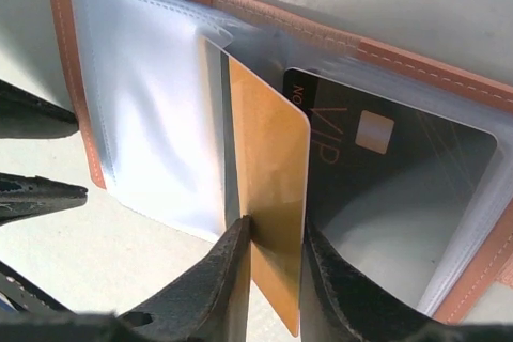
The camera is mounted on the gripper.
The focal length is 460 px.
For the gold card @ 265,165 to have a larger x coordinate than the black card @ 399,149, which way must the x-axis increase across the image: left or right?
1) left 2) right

1)

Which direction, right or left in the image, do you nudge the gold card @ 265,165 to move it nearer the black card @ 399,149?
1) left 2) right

2)

